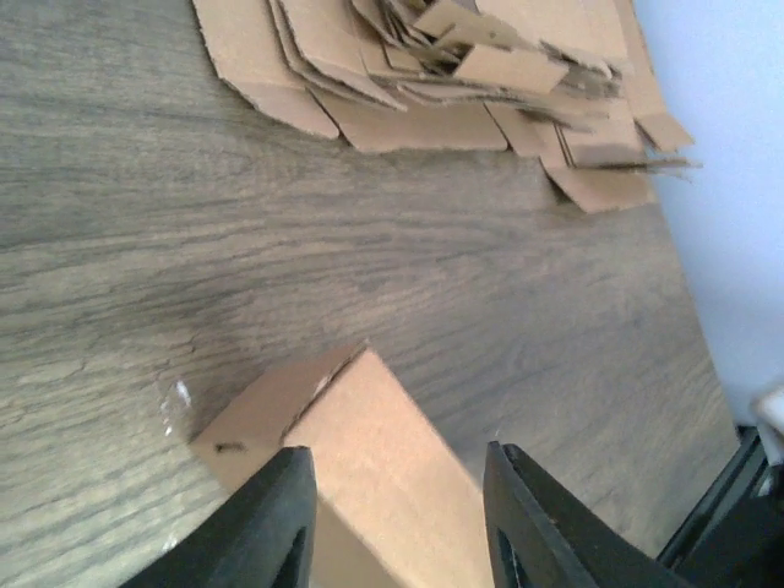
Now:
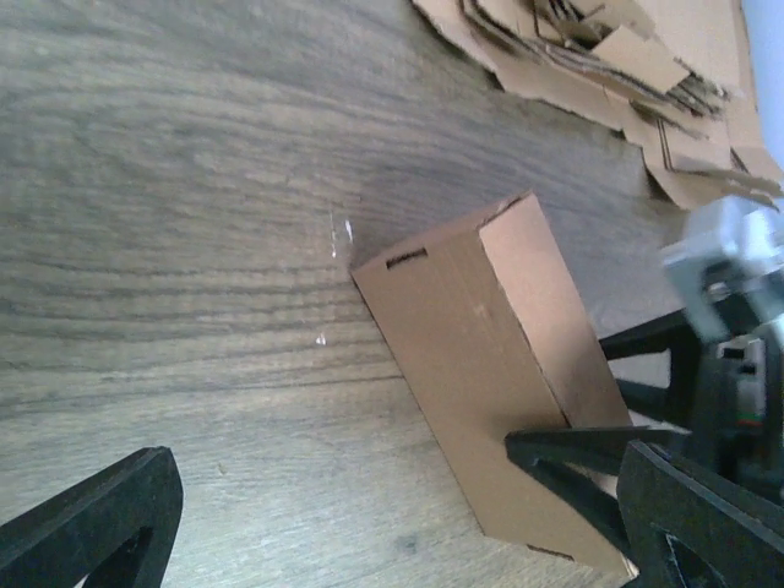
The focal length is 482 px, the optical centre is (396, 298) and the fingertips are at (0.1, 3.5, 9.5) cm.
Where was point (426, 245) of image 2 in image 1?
[244, 440]
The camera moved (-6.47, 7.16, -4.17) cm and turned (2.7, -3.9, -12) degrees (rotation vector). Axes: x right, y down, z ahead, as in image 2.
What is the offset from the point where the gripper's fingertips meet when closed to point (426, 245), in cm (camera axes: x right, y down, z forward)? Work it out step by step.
Same point in image 1: (244, 440)
Lens distortion: small
Corrected for the turn = (244, 440) rotated by (-2.7, 3.9, 12) degrees = (249, 430)
Parallax in y = 430 − 245 = 185 px
Pixels from centre = 430 − 298 = 132 px
Depth = (focal length × move down − pixels from centre × move ahead) ÷ parallax = (482 × 7.16 − 132 × (-4.17)) ÷ 185 = (3451.12 − (-550.44)) ÷ 185 = 4001.56 ÷ 185 = 21.6 cm
Right of the camera = (x − centre x) × depth ÷ focal length = (426 − 396) × 21.6 ÷ 482 = 1.3 cm
Down from the camera = (y − centre y) × depth ÷ focal length = (245 − 298) × 21.6 ÷ 482 = -2.4 cm
From the fingertips = (right, down, depth) − fingertips = (1.3, -2.4, 21.6) − (0.1, 3.5, 9.5) = (1.2, -5.9, 12.1) cm
Between the fingers? no
